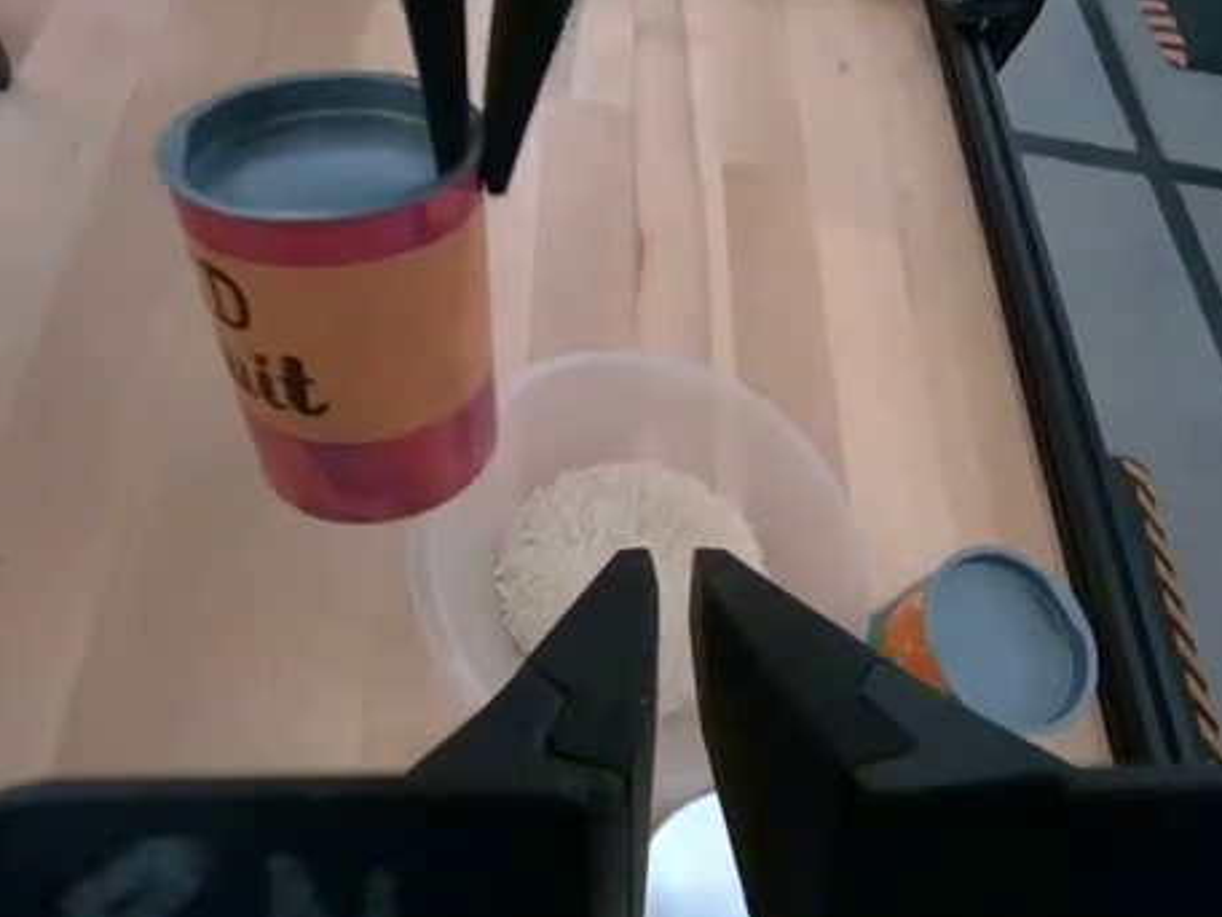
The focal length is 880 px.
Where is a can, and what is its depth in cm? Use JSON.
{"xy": [333, 229], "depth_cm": 16.0}
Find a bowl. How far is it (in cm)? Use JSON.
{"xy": [601, 408], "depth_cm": 35.3}
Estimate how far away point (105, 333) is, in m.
0.341
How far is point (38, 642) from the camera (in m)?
0.285
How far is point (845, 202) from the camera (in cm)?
45.5
